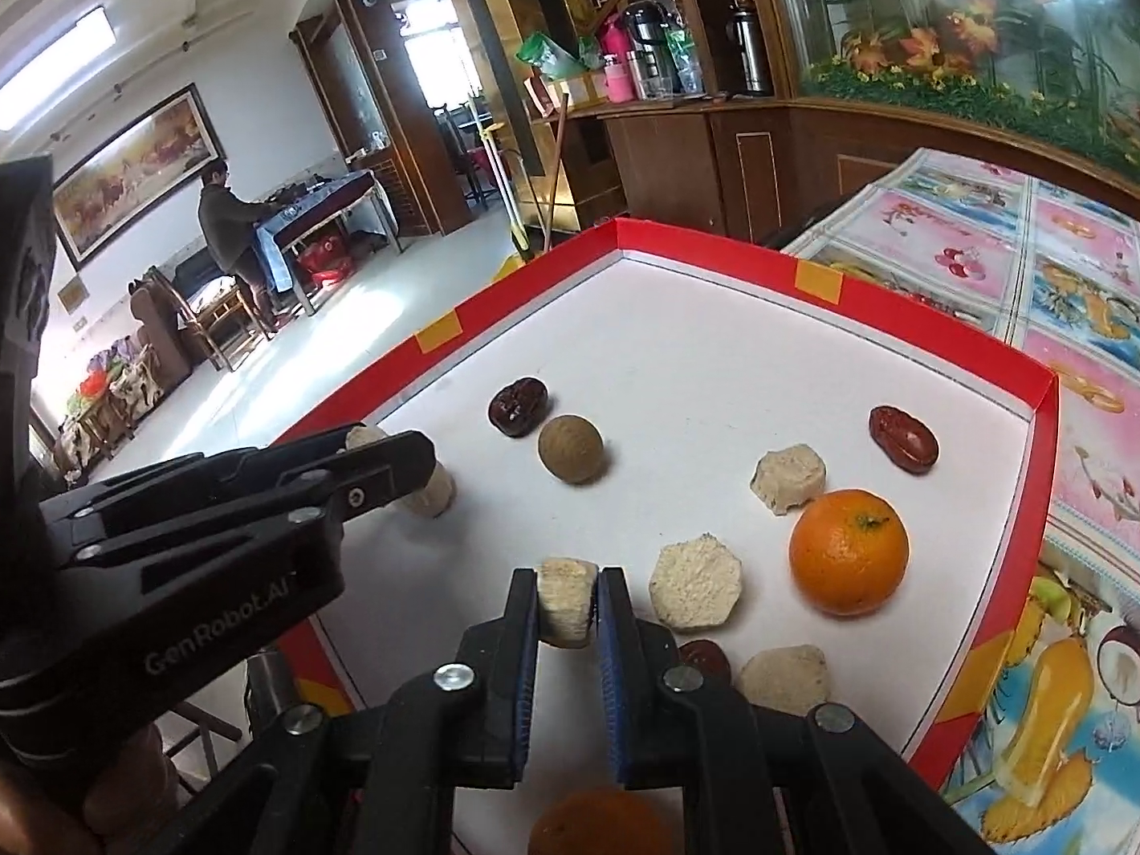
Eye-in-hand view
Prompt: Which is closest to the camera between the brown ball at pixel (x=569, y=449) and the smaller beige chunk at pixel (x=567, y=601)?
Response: smaller beige chunk

